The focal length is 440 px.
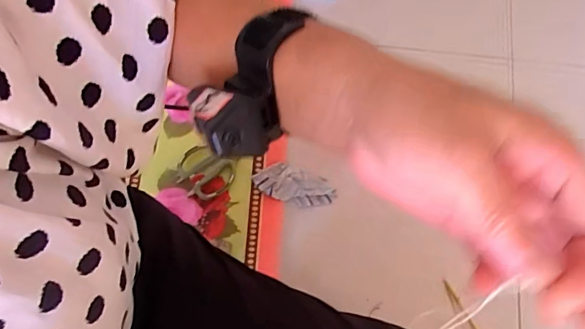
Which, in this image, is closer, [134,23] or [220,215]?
[134,23]

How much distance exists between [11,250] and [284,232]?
602mm

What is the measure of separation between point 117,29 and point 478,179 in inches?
8.62

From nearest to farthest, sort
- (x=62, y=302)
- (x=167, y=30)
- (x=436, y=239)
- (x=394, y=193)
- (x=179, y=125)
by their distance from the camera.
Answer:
(x=394, y=193) → (x=62, y=302) → (x=167, y=30) → (x=436, y=239) → (x=179, y=125)

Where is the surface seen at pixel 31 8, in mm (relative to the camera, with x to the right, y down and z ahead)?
(-128, -77, 222)

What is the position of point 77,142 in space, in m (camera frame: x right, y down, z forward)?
(-0.123, -0.013, 0.255)

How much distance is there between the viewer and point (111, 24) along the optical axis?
0.859 ft

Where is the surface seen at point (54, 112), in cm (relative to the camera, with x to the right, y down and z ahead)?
(-12.6, -2.7, 23.7)

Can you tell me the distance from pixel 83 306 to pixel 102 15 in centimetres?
16.9

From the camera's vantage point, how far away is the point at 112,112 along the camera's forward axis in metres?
0.296

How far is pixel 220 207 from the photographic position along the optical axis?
2.549 feet

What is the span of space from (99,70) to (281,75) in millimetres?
113

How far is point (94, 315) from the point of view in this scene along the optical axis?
26.7 centimetres

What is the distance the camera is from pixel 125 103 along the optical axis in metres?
0.297

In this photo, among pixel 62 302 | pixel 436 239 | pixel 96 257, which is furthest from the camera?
pixel 436 239

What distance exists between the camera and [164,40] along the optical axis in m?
0.297

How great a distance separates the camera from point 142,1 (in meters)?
0.276

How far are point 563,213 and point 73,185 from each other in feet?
0.877

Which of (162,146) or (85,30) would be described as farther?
(162,146)

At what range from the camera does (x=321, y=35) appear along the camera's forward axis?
0.230m

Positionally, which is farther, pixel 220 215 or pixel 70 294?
pixel 220 215

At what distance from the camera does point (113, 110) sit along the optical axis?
11.67 inches

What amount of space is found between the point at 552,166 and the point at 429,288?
63.5cm
